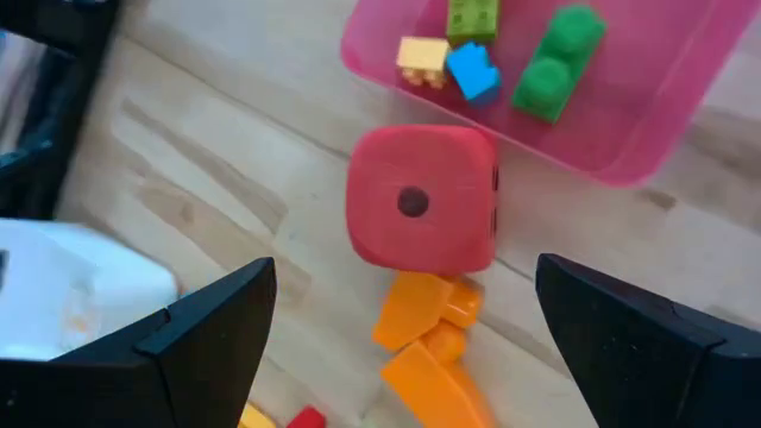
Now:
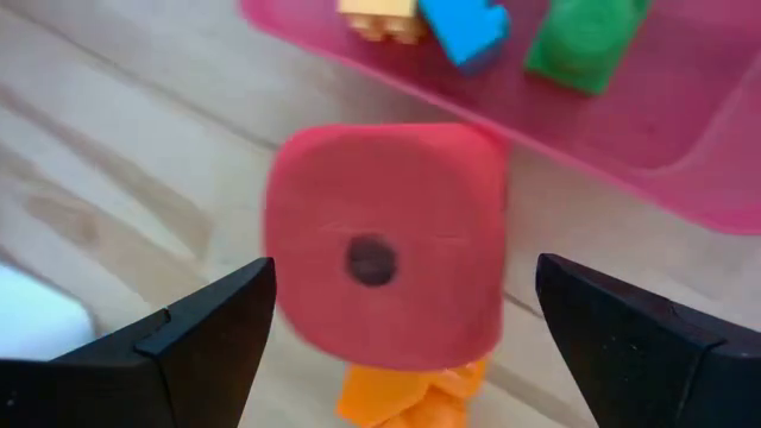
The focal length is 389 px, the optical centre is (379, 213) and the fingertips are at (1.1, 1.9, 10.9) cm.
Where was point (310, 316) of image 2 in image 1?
[374, 237]
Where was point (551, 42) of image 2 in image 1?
[524, 89]
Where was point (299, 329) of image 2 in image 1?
[365, 247]
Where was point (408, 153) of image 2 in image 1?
[439, 140]
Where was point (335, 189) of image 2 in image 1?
[394, 160]
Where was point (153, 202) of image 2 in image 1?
[243, 193]
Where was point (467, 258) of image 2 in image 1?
[470, 198]
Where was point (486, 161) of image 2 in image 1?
[485, 147]
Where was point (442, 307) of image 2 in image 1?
[455, 228]
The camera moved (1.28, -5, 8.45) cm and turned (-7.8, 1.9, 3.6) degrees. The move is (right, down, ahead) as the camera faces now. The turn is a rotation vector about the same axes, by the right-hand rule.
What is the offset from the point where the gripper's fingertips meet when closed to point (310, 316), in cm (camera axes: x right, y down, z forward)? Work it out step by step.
In image 1: (374, 237)
Lens distortion: small
With the camera's turn undone = (374, 237) rotated by (7.8, -1.9, -3.6) degrees = (361, 185)
Shift in y = 185 − 316 = -131 px
Pixels from centre = 185 − 213 = -28 px
Depth = (focal length × move down − pixels from centre × move ahead) ÷ shift = (389 × (-5) − (-28) × 8.45) ÷ (-131) = (-1945 − (-236.6)) ÷ (-131) = -1708.4 ÷ (-131) = 13.0 cm
Right of the camera = (x − centre x) × depth ÷ focal length = (310 − 379) × 13.0 ÷ 389 = -2.3 cm
Down from the camera = (y − centre y) × depth ÷ focal length = (316 − 213) × 13.0 ÷ 389 = 3.4 cm
Offset = (right, down, depth) − fingertips = (-2.3, 3.4, 13.0) − (1.1, 1.9, 10.9) = (-3.4, 1.5, 2.1) cm
If I closed now, would that point be between the fingertips? no
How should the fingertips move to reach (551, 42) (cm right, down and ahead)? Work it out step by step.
In image 1: (524, 89)
Lens distortion: small
With the camera's turn undone = (524, 89) rotated by (7.8, -1.9, -3.6) degrees = (507, 20)
Shift in x = 507 − 551 = -44 px
Pixels from centre = 507 − 379 = 128 px
Depth = (focal length × move right − pixels from centre × move ahead) ÷ shift = (389 × 1.28 − 128 × 8.45) ÷ (-44) = (497.92 − 1081.6) ÷ (-44) = -583.68 ÷ (-44) = 13.3 cm
Right of the camera = (x − centre x) × depth ÷ focal length = (551 − 379) × 13.3 ÷ 389 = 5.9 cm
Down from the camera = (y − centre y) × depth ÷ focal length = (42 − 213) × 13.3 ÷ 389 = -5.8 cm
Offset = (right, down, depth) − fingertips = (5.9, -5.8, 13.3) − (1.1, 1.9, 10.9) = (4.8, -7.7, 2.4) cm
If I closed now, would that point be between the fingertips? no
